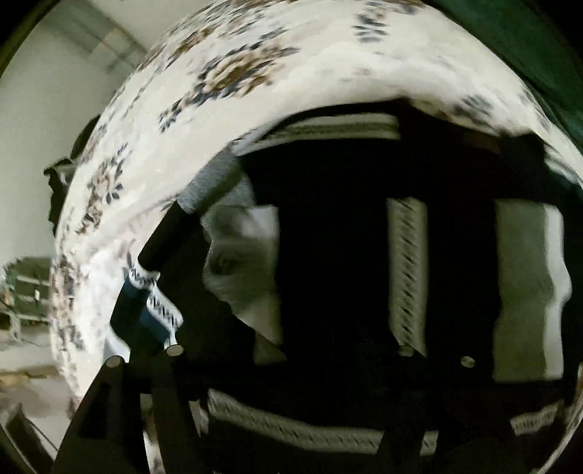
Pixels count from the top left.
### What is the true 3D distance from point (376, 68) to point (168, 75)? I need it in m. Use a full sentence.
In the real scene, point (376, 68) and point (168, 75) are separated by 0.42 m, point to point.

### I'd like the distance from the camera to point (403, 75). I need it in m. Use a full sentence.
The camera is separated from point (403, 75) by 0.17 m.

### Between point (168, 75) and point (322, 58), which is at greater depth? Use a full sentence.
Between point (168, 75) and point (322, 58), the one lying at greater depth is point (168, 75).

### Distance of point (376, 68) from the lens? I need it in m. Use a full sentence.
The photo places point (376, 68) at a depth of 0.18 m.

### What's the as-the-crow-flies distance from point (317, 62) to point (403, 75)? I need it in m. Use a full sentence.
A straight line from point (317, 62) to point (403, 75) would be 0.11 m long.

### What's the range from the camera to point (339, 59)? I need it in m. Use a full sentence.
The range from the camera to point (339, 59) is 0.20 m.

